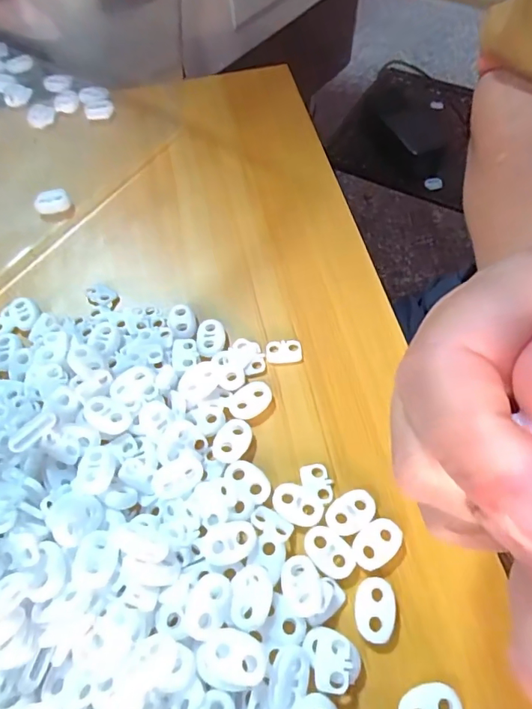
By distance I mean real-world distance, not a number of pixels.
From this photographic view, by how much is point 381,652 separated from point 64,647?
0.382 feet

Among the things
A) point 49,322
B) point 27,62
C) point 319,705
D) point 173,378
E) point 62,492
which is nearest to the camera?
point 319,705

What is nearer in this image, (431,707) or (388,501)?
(431,707)

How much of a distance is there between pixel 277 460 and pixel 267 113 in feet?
0.866

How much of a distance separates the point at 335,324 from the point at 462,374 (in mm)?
170

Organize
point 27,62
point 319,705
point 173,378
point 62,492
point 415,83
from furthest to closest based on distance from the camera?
point 415,83, point 27,62, point 173,378, point 62,492, point 319,705

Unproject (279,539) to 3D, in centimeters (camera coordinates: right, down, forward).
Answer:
(0.6, 7.7, 19.4)

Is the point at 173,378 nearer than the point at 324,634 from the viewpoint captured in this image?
No

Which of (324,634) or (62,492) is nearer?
(324,634)

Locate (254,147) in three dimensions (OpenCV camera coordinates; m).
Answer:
(-0.008, -0.149, 0.336)

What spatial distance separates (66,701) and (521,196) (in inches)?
10.58

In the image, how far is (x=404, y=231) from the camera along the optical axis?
3.310ft

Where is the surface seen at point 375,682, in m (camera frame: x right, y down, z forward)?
(0.041, 0.122, 0.174)

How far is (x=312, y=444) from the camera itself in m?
0.222

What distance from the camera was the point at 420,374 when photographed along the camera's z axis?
0.313 feet

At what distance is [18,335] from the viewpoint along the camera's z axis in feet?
0.840

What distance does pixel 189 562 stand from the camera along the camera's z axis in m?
0.191

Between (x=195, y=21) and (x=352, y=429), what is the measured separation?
70.9 centimetres

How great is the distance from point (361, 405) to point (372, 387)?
0.012 meters

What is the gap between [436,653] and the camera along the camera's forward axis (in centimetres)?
17.6

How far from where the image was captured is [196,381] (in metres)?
0.231

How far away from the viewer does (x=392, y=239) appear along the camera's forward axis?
3.280 ft

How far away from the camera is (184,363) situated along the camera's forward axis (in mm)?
237
